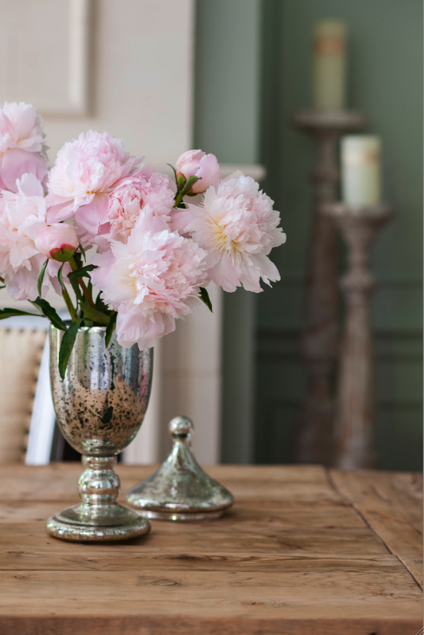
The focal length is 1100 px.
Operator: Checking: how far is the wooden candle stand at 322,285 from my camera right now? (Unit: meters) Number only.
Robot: 2.906
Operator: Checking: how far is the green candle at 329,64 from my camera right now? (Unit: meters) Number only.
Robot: 2.890
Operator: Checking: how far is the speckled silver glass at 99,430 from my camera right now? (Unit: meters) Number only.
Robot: 1.261
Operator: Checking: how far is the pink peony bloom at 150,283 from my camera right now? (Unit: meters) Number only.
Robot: 1.090
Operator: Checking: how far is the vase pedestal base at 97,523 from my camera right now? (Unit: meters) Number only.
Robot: 1.270
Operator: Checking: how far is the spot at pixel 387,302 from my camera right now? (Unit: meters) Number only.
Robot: 3.114
